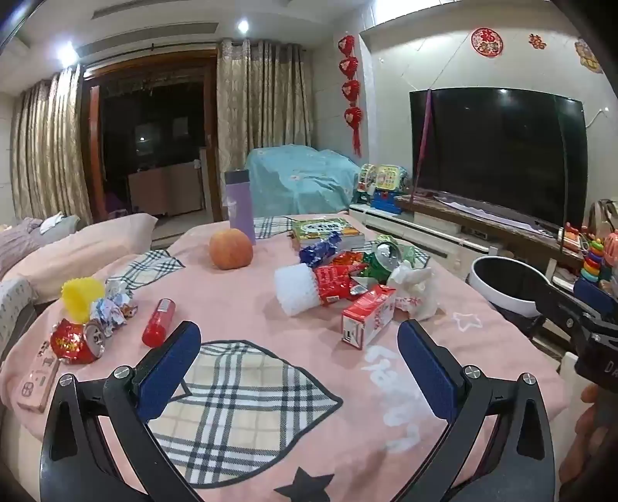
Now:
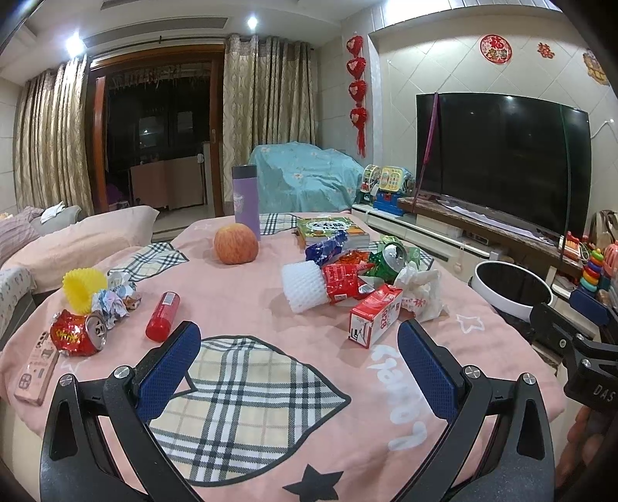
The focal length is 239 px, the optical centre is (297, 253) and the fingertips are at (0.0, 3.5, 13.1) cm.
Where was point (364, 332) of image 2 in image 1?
[356, 333]
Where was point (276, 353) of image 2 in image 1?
[268, 357]
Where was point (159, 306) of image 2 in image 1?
[155, 313]
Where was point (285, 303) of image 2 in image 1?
[278, 307]
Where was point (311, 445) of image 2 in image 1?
[303, 448]
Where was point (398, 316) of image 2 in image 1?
[393, 316]
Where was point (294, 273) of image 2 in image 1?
[287, 277]
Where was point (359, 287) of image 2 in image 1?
[351, 288]
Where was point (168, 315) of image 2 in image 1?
[163, 322]
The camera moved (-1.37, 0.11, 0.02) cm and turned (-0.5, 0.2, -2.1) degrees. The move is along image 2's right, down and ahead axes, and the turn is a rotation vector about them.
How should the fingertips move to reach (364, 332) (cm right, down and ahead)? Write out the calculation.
Match in image 1: (356, 333)
Lens distortion: too large to triangulate
Depth ≈ 26.0 cm
Right of the camera ≈ 7.9 cm
Down from the camera ≈ 9.2 cm
From the fingertips = (right, down, depth) - fingertips = (7.9, 9.2, 26.0) - (0.0, 3.5, 13.1) = (7.9, 5.7, 12.9) cm
Between the fingers? no
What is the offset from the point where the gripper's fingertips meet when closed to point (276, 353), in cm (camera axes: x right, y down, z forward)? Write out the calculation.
Match in image 1: (268, 357)
Lens distortion: too large to triangulate
Depth ≈ 25.0 cm
Right of the camera ≈ -2.3 cm
Down from the camera ≈ 11.2 cm
From the fingertips = (right, down, depth) - fingertips = (-2.3, 11.2, 25.0) - (0.0, 3.5, 13.1) = (-2.3, 7.7, 11.9) cm
Between the fingers? no
